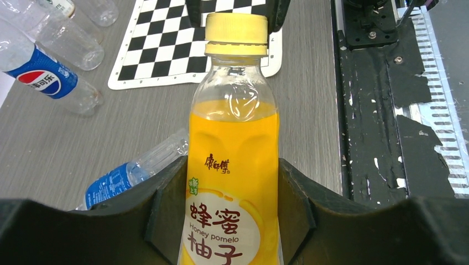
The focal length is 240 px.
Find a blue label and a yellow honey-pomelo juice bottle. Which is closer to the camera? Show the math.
Blue label: pixel (43, 74), depth ≈ 35.3 cm
Yellow honey-pomelo juice bottle: pixel (230, 233), depth ≈ 12.1 cm
Comparison: 12.1 < 35.3
Closer: yellow honey-pomelo juice bottle
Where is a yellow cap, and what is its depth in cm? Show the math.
Location: (235, 30)
Edge pixels: (205, 33), (267, 34)
Apparent size = √((267 − 205)² + (34 − 33)²) = 62 px
Physical size ≈ 2.8 cm
Distance = focal length × physical size / apparent size = 240 × 2.8 / 62 = 10.8 cm
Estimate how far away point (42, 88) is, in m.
0.37
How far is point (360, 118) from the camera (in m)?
0.33
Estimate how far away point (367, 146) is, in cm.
30.9
